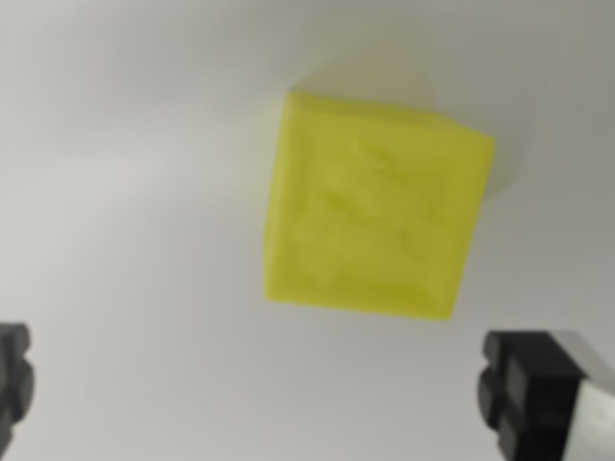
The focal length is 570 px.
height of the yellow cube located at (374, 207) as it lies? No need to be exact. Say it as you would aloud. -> two inches
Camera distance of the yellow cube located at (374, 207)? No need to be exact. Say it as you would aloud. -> six inches
